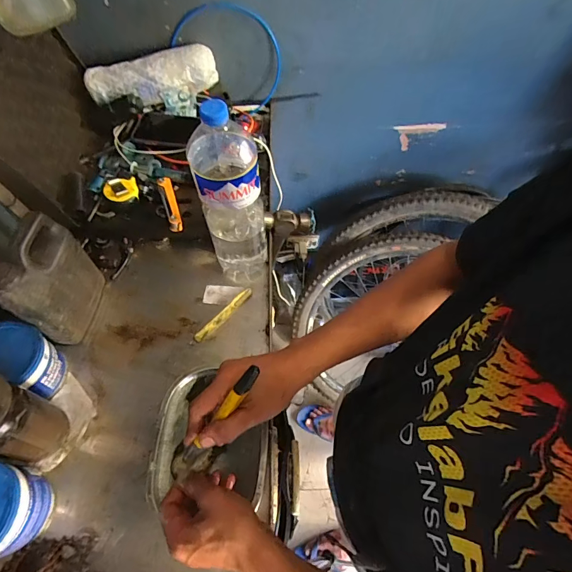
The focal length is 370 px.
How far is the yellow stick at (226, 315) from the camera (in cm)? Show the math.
Endpoints: (195, 341), (251, 289)
Physical span ≈ 12.9 cm
Span in the image = √((251 - 195)² + (341 - 289)²) = 76 px
Distance = focal length · physical span / span in the image = 370 · 12.9 / 76 = 62.8 cm
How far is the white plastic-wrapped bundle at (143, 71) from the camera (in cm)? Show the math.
Endpoints: (89, 94), (215, 63)
Physical span ≈ 25.7 cm
Span in the image = √((215 - 89)² + (94 - 63)²) = 130 px
Distance = focal length · physical span / span in the image = 370 · 25.7 / 130 = 73.1 cm
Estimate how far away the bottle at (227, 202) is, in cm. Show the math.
Endpoints: (205, 99), (259, 280)
Physical span ≈ 27.8 cm
Span in the image = √((259 - 205)² + (280 - 99)²) = 189 px
Distance = focal length · physical span / span in the image = 370 · 27.8 / 189 = 54.4 cm
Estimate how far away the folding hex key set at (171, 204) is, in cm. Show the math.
Endpoints: (162, 177), (178, 232)
Physical span ≈ 10.1 cm
Span in the image = √((178 - 162)² + (232 - 177)²) = 57 px
Distance = focal length · physical span / span in the image = 370 · 10.1 / 57 = 65.6 cm
